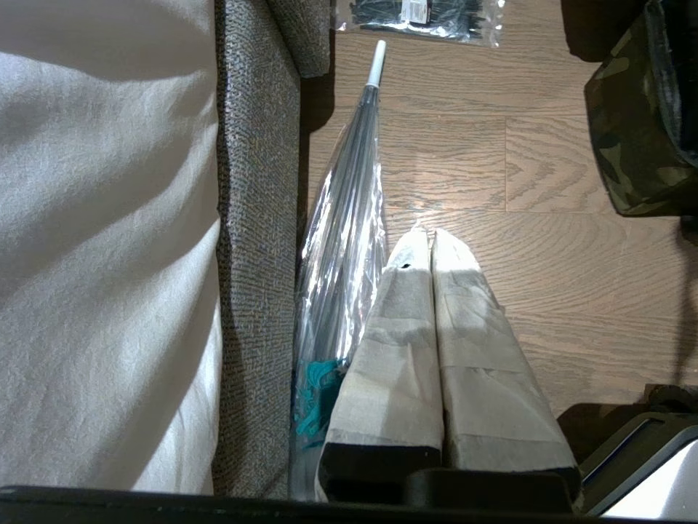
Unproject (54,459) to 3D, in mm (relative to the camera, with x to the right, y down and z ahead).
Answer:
(-102, 68, 166)

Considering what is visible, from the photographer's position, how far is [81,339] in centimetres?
18.3

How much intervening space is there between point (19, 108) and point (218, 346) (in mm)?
170

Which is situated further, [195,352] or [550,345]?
[550,345]

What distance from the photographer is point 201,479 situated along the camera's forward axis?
265 millimetres

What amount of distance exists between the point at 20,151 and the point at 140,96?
78 mm

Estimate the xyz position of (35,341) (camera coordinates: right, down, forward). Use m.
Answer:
(-0.105, 0.027, 0.163)

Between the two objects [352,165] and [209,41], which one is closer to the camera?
[209,41]

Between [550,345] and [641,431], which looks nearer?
[641,431]

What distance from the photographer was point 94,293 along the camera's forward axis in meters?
0.190

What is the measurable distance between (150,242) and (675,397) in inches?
23.94

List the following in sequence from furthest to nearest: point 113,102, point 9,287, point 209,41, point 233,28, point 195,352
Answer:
point 233,28
point 209,41
point 195,352
point 113,102
point 9,287

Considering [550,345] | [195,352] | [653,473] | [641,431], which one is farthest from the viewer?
[550,345]

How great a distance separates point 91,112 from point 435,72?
0.549m

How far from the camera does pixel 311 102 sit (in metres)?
0.654

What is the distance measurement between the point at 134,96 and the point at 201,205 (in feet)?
0.247

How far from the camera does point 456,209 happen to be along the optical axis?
0.627 m

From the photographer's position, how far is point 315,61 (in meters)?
0.502

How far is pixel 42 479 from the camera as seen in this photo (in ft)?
0.531

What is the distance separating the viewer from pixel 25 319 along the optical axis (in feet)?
0.521

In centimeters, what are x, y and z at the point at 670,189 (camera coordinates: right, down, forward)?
(35.7, -8.1, 49.6)

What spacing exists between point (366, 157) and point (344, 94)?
0.099 metres

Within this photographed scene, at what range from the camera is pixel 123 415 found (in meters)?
0.202
